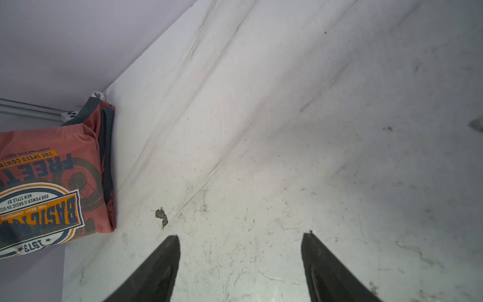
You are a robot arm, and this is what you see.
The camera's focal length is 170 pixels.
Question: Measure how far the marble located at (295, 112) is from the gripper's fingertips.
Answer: 10.7 centimetres

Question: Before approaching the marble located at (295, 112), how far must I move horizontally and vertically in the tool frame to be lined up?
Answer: 4.9 centimetres right; 4.8 centimetres up

